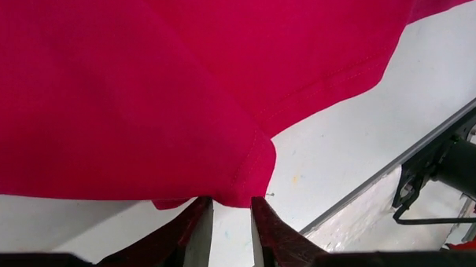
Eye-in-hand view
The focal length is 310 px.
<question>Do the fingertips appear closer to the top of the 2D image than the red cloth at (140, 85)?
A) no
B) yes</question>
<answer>A</answer>
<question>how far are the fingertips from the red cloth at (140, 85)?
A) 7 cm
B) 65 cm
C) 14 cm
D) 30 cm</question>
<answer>A</answer>
